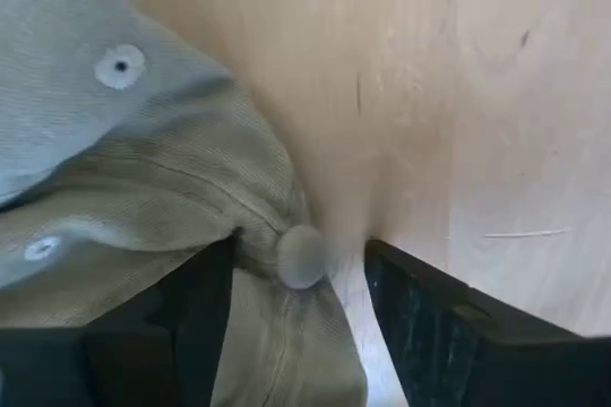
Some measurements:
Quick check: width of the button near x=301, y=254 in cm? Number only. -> 1.3
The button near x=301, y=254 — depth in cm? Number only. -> 9.5
